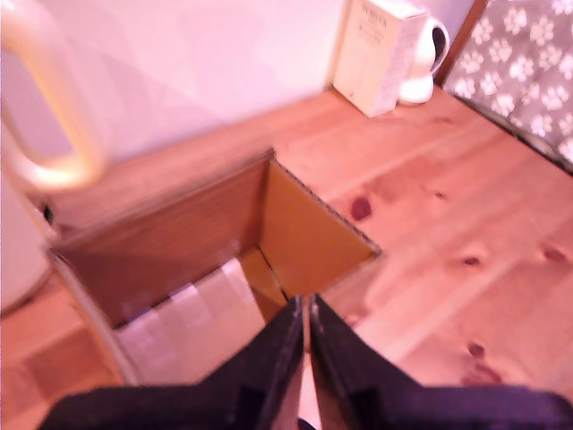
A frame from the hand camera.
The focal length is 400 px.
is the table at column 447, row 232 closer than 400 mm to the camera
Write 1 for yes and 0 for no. 0
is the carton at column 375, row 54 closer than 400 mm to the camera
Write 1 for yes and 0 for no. 0
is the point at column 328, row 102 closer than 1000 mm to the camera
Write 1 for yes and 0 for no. 1
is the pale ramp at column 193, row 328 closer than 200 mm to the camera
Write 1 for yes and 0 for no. 0
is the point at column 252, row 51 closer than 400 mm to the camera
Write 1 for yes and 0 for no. 0
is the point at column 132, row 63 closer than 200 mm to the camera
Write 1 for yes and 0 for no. 0
